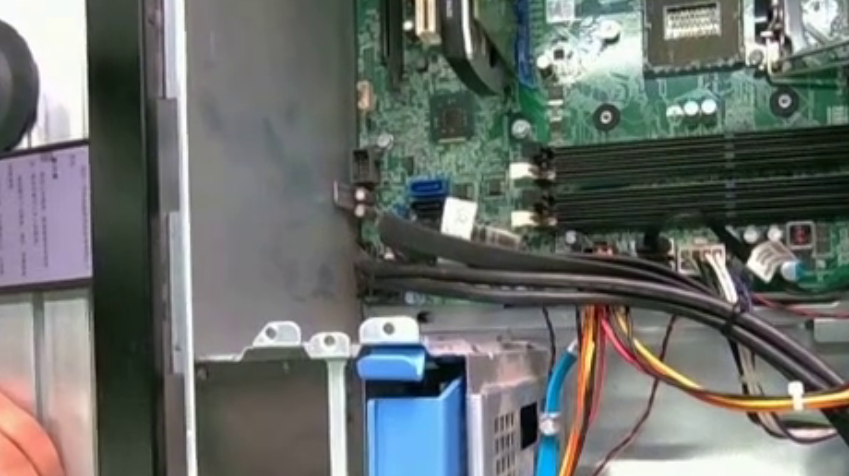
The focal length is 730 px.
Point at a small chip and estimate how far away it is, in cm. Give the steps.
Position in the image: (451, 111)
Opposite edges: (453, 95), (453, 141)
Span in the image = 141 - 95 = 46 px
Physical span: about 2.2 cm
Distance from the camera = focal length * physical span / span in the image = 730 * 2.2 / 46 = 34.9 cm
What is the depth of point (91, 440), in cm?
41.2
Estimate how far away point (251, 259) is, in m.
0.274
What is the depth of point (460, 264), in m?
0.271
